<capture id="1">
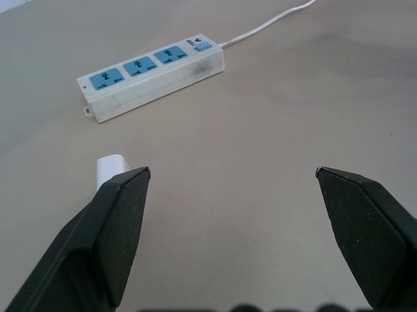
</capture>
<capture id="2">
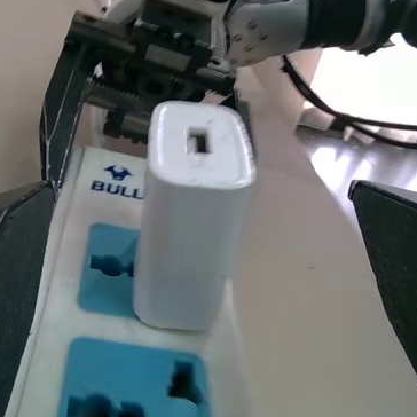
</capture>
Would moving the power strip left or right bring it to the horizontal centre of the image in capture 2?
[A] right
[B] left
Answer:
[A] right
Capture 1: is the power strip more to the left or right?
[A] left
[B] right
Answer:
[A] left
